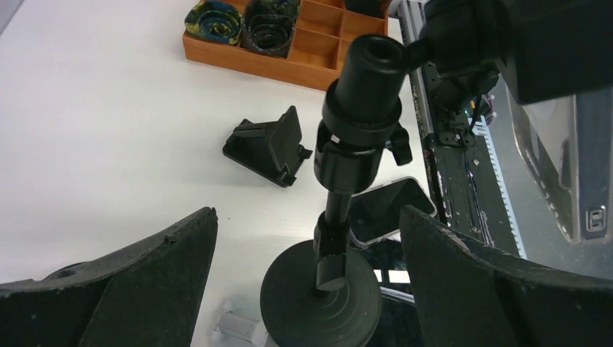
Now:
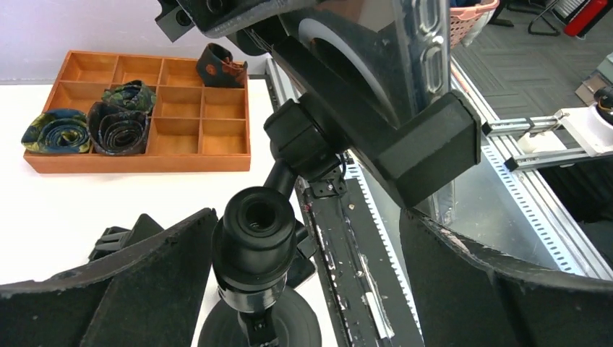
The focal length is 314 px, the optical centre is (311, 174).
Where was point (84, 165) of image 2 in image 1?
[227, 59]
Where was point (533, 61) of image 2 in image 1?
out of view
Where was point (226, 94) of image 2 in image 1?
[364, 23]
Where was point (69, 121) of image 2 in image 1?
[221, 15]
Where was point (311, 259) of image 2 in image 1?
[429, 201]
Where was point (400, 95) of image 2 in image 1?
moved
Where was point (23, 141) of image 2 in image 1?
[186, 21]
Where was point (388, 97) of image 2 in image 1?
moved
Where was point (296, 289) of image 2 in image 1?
hidden
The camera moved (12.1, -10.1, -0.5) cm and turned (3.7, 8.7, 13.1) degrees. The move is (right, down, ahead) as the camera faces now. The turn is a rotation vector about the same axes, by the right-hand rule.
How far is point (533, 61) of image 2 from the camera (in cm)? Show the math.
In image 1: out of view, so can't triangulate
Depth ≈ 280.5 cm
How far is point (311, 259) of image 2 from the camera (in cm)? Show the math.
In image 1: (429, 201)
Lens distortion: small
Without the rotation = (429, 201) rotated by (-3.7, -8.7, -13.1) degrees = (383, 199)
Disparity in x = 383 − 311 = 72 px
Pixels from centre = 383 − 311 = 72 px
Depth = (focal length × move right − pixels from centre × move ahead) ÷ disparity = (314 × 12.1 − 72 × (-0.5)) ÷ 72 = (3799.4 − (-36)) ÷ 72 = 3835.4 ÷ 72 = 53.3 cm
